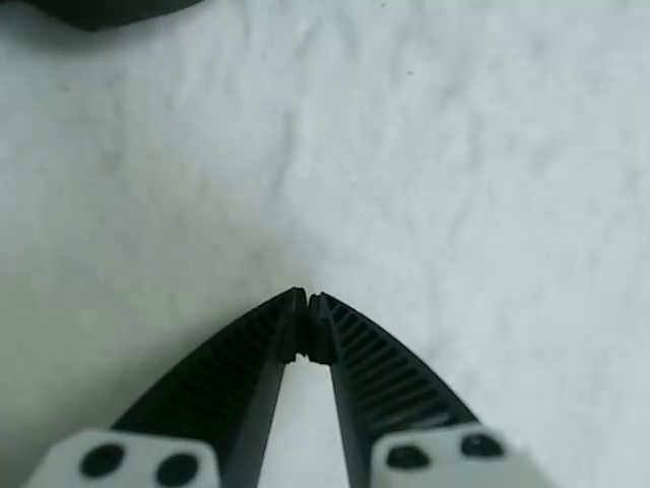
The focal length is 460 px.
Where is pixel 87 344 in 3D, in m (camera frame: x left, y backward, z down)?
(0.067, -0.125, 0.027)

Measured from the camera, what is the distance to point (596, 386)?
143mm

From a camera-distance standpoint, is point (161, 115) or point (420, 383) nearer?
point (420, 383)

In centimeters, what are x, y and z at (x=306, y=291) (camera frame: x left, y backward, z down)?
(0.8, -13.3, 1.4)

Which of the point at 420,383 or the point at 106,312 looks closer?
the point at 420,383

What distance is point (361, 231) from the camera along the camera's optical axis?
13.7 centimetres

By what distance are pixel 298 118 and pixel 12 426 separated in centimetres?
11.5

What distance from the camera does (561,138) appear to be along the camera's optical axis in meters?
0.148

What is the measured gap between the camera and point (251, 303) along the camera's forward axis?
5.16 inches

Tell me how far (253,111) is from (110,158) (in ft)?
0.138

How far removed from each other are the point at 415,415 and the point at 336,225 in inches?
2.54

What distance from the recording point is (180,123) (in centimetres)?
13.2

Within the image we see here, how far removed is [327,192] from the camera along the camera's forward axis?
0.136 m

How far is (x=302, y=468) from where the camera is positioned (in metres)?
0.129

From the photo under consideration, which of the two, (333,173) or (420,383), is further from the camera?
(333,173)

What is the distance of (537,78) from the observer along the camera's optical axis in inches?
5.83

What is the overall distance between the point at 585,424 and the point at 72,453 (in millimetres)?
140

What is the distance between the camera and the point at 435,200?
0.461ft

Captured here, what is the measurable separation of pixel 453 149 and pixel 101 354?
11.8 centimetres

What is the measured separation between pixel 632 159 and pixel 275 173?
116 mm

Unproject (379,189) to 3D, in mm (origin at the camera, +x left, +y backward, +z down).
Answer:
(-14, -138, -17)
